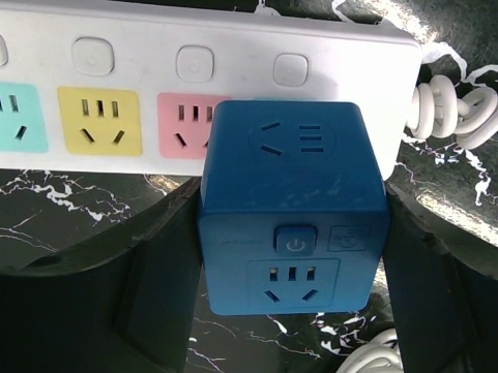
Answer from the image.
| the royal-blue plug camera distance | 12.0 centimeters |
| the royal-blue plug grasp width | 5.5 centimeters |
